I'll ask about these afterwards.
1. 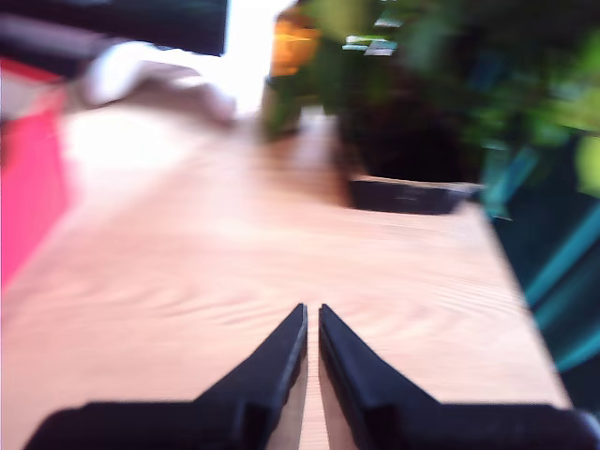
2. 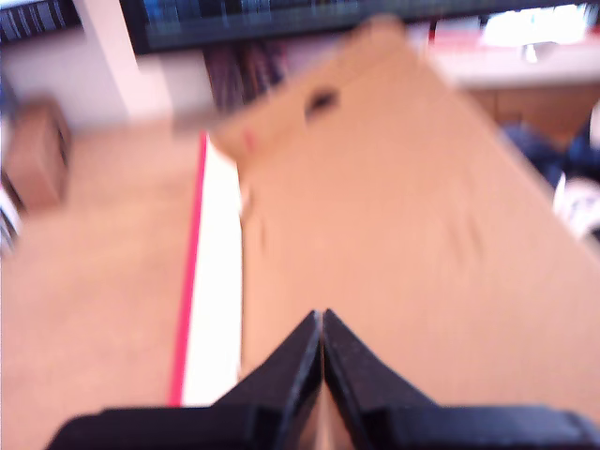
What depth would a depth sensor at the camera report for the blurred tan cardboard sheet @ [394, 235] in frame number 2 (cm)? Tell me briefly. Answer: Looks like 25.1 centimetres.
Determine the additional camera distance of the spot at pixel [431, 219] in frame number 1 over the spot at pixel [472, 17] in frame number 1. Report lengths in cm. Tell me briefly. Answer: 11.6 centimetres more distance.
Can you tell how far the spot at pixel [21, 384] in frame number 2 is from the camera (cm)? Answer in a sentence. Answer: That's 28.1 centimetres.
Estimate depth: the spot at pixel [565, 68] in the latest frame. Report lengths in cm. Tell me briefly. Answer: Roughly 39.2 centimetres from the viewpoint.
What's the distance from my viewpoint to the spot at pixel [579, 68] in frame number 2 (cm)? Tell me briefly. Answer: 39.3 centimetres from the camera.
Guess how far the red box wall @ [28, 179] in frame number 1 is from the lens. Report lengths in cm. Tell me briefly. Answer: Roughly 29.2 centimetres from the viewpoint.
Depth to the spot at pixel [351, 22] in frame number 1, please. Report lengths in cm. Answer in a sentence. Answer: It's 30.7 centimetres away.
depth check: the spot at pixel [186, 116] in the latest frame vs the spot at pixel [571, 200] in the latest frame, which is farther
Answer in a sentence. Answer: That would be the spot at pixel [186, 116] in the latest frame.
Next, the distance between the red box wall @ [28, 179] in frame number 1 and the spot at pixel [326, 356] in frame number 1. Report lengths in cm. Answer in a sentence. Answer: That's roughly 27.7 centimetres.
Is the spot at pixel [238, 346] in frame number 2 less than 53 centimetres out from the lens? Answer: Yes.
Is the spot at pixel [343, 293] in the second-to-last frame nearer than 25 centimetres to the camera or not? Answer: No.
